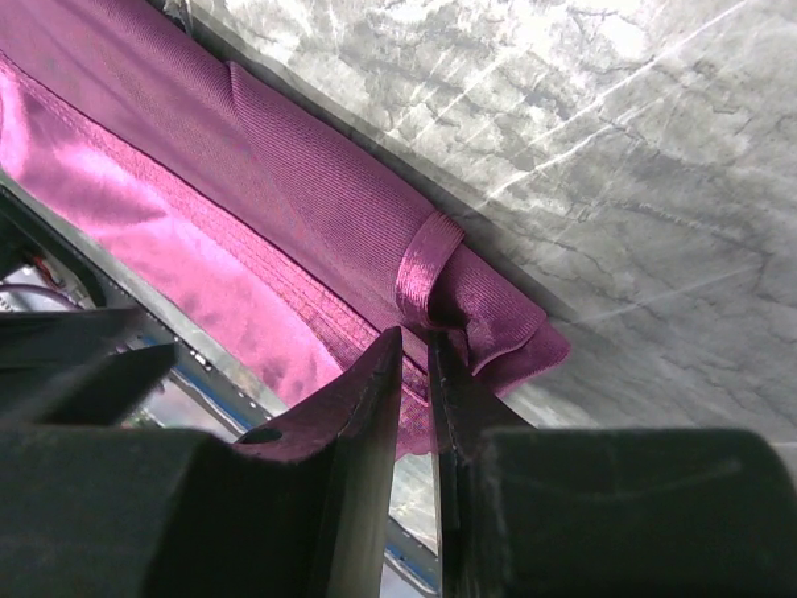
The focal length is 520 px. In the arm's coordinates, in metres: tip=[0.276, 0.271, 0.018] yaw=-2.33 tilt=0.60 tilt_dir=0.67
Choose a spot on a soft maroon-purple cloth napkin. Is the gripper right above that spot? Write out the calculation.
Soft maroon-purple cloth napkin: at (283, 238)
Spot straight below the gripper: (413, 342)
Offset right in the image ≈ -0.048 m
Offset up in the image ≈ 0.016 m
Image right, in the arm's axes = (cos(yaw), sin(yaw)) = (cos(-2.33), sin(-2.33)) = (-0.688, -0.725)
Image up, in the arm's axes = (-sin(yaw), cos(yaw)) = (0.725, -0.688)
Move = offset right × image right + offset up × image up = -0.048 × (-0.688, -0.725) + 0.016 × (0.725, -0.688) = (0.045, 0.024) m
Goal = tip + move = (0.276, 0.271) + (0.045, 0.024) = (0.321, 0.295) m
Distance to move = √(0.045² + 0.024²) = 0.051 m
Lined up (within 0.02 m)? 0.051 ≥ 0.02, so no
